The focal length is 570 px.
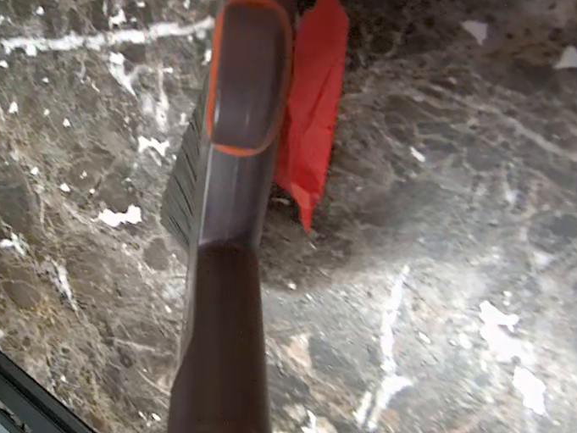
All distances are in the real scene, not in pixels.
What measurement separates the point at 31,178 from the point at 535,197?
0.843ft

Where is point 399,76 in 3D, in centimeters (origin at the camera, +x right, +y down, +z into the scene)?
(3.6, -4.4, 20.3)

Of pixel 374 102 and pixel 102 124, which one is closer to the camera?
pixel 374 102

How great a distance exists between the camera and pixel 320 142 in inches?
8.25

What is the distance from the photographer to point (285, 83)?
128 millimetres

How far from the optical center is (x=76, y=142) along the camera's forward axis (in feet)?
0.950

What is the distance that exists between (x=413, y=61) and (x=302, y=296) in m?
0.096

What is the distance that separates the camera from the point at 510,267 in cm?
19.8

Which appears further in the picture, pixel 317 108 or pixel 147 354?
pixel 147 354

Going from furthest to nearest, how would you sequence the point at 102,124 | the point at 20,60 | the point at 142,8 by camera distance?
the point at 20,60
the point at 102,124
the point at 142,8

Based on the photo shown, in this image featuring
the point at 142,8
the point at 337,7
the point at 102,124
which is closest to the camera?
the point at 337,7

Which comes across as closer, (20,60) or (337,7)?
(337,7)

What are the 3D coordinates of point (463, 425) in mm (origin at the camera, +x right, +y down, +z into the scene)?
(62, 72, 217)

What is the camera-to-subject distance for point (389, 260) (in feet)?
0.714

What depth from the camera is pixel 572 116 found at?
181 millimetres

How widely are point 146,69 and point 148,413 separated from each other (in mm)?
171

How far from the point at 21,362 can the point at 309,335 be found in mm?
227

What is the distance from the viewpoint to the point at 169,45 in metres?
0.248

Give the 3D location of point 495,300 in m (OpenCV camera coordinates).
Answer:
(0.068, 0.027, 0.203)

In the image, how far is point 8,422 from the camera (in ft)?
1.265

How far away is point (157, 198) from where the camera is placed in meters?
0.270

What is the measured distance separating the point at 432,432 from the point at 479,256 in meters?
0.069
